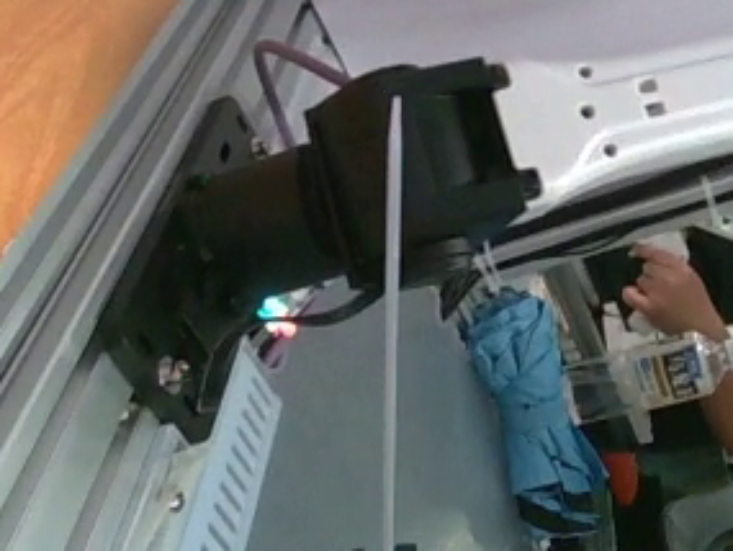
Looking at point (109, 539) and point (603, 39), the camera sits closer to point (109, 539).
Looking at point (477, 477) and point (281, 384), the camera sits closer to point (281, 384).
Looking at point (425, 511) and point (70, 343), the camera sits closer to point (70, 343).
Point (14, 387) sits 337mm from the camera.
